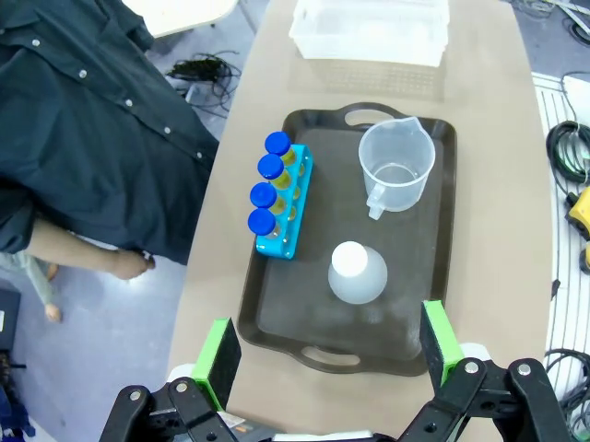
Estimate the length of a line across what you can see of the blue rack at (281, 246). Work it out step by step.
Real size ≈ 17.3 cm
Opposite edges: (272, 256), (300, 145)
Apparent size = sqrt((300 - 272)^2 + (256 - 145)^2) = 114 px
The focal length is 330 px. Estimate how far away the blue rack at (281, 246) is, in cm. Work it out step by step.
Depth = focal length * real size / apparent size = 330 * 17.3 / 114 = 50.1 cm
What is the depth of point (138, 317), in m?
1.607
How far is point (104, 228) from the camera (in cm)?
58.4
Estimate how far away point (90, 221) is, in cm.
55.0
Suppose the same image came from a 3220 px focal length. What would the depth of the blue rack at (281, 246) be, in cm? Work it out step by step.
Depth = focal length * real size / apparent size = 3220 * 17.3 / 114 = 488.6 cm
